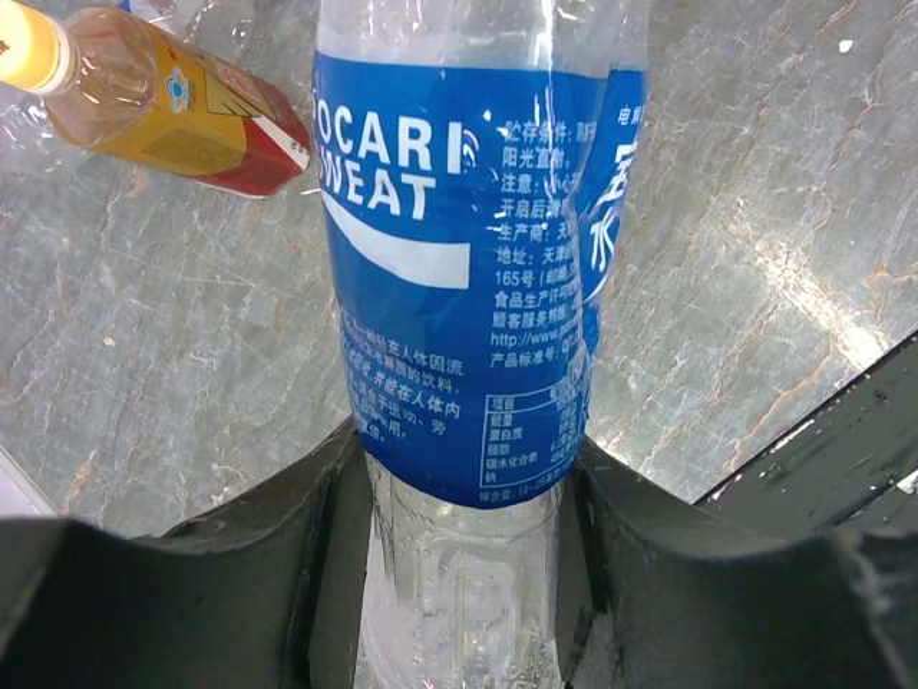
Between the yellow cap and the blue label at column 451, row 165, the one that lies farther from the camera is the yellow cap.
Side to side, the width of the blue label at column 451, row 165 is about 4.0 cm.
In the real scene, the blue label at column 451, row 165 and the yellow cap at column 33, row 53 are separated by 23.4 cm, point to point.
